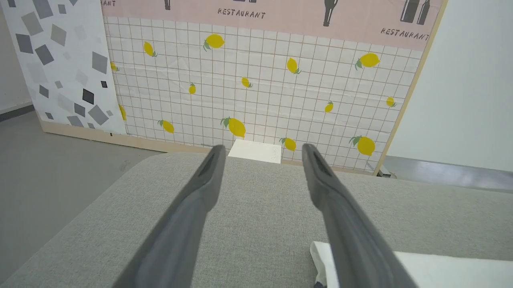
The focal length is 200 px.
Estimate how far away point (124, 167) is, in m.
0.94
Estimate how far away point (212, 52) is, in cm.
79.5
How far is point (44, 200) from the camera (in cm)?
72.7
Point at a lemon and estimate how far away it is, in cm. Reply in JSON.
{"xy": [369, 60], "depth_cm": 74.2}
